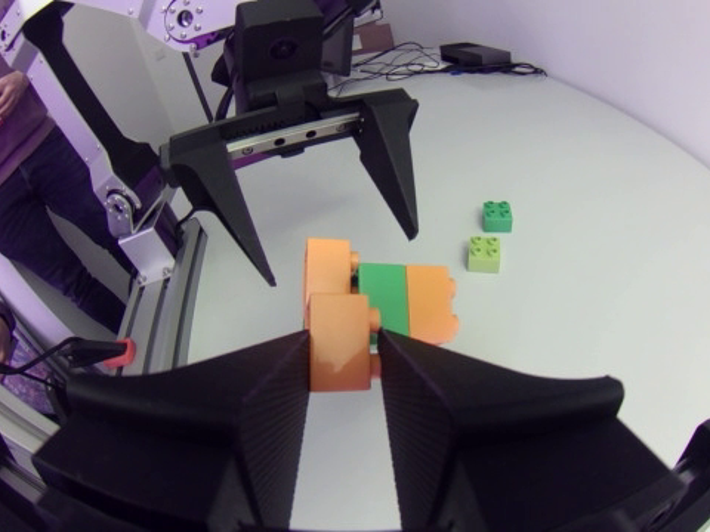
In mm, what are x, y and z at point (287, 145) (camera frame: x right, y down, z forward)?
(-42, -75, 197)

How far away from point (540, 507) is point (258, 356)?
0.07 metres

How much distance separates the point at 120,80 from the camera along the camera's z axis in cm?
163.1

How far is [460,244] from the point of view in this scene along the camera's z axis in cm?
34.6

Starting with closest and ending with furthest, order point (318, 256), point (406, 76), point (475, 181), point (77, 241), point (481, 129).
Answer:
point (318, 256) < point (475, 181) < point (481, 129) < point (406, 76) < point (77, 241)

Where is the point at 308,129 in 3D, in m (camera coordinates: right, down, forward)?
(-0.028, -0.081, 0.187)

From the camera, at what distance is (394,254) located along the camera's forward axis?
0.35 m

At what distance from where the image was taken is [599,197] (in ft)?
1.14

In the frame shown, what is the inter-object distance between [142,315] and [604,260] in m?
0.49

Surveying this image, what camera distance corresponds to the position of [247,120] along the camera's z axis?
16.7cm

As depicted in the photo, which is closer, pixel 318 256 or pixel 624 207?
pixel 318 256

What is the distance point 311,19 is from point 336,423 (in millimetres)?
266

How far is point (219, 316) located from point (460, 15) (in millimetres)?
1306

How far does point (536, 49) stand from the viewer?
2.332ft

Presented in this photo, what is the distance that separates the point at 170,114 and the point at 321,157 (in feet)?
8.13

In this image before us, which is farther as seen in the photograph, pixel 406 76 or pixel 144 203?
pixel 406 76

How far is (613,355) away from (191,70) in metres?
2.88

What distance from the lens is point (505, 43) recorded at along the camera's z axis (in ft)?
2.72

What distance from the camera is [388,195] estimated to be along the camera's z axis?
18.5 centimetres

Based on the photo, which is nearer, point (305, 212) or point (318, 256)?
point (318, 256)

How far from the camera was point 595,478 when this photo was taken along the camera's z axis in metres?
0.03

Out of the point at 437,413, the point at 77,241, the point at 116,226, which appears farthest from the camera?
the point at 77,241

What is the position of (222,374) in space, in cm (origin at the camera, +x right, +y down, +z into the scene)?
(-2.7, 2.3, 6.4)
